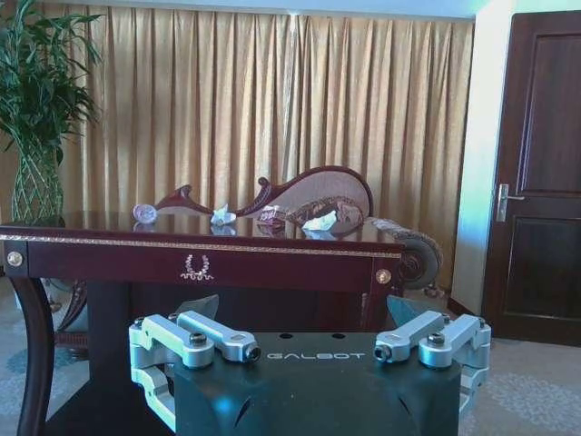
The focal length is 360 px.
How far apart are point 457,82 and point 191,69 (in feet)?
7.598

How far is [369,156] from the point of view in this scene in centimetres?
315.2

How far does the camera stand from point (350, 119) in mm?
3128

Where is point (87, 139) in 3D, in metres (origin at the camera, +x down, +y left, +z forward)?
(-0.711, 1.747, 3.095)

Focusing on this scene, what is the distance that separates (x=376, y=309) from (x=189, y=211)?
6.052 feet

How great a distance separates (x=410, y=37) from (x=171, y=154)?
91.35 inches

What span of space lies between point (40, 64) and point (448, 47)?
10.366 feet

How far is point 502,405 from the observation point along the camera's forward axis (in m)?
1.598

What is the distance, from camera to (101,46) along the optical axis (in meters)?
3.008

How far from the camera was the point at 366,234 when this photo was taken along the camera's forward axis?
45.28 inches

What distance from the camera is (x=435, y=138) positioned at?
10.289 feet

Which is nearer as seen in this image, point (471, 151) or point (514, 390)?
point (514, 390)

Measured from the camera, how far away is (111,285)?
1.430 metres

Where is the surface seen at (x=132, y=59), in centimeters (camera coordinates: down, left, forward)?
(-138.3, 132.0, 302.7)

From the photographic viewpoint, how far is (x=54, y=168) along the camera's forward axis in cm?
255.6

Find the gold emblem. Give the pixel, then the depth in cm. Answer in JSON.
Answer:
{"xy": [195, 266], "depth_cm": 103.4}

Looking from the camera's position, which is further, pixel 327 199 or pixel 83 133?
pixel 83 133

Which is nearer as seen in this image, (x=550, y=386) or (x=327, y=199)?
(x=550, y=386)
